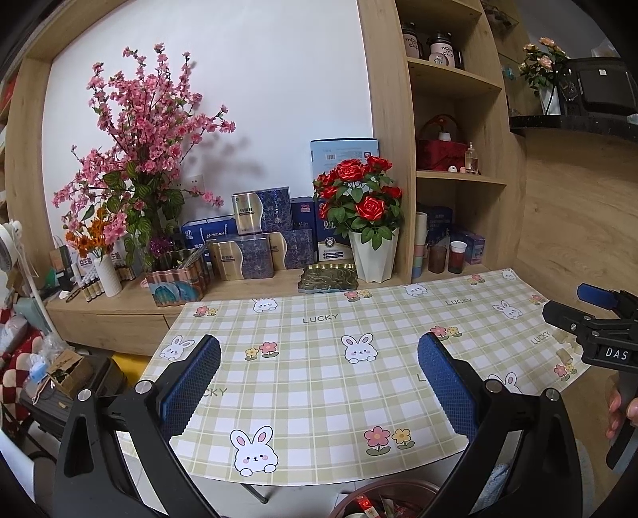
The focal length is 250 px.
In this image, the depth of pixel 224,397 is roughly 40.4 centimeters.
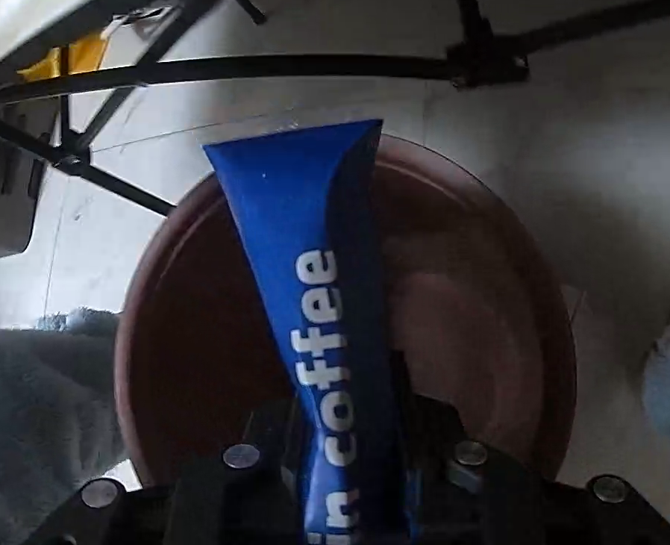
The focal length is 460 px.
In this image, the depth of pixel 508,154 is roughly 53.3 centimeters.
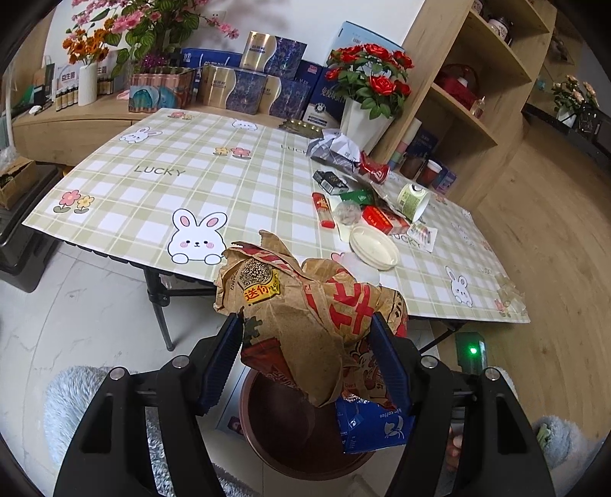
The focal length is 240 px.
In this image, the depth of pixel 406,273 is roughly 36.6 centimeters.
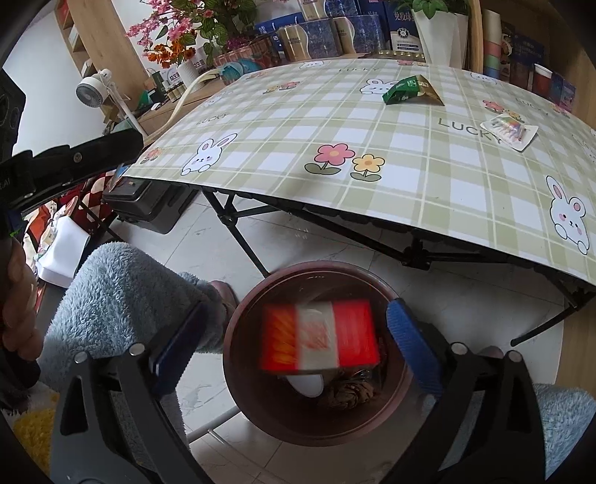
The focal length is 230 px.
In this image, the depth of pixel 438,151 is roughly 19.3 centimeters.
